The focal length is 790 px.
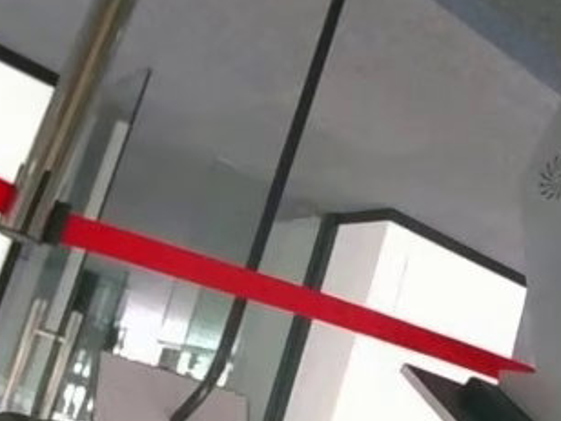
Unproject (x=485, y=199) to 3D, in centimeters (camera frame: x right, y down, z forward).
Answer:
(78.2, -4.1, 294.5)

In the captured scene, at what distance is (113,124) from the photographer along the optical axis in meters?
2.991

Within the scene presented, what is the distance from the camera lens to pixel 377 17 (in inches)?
80.35

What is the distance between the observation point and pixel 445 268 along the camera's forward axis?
3.442 meters

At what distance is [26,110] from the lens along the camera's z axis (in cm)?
277.4

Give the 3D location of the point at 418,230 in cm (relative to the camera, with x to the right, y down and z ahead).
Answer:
(60.7, 9.0, 341.2)

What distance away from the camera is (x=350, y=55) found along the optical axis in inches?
88.96

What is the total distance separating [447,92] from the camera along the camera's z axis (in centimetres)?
228.1

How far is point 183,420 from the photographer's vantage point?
1.396m

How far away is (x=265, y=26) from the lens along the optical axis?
2241 mm

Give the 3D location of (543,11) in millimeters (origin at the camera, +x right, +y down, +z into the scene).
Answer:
(605, -453, 1799)

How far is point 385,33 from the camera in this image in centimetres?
210.0
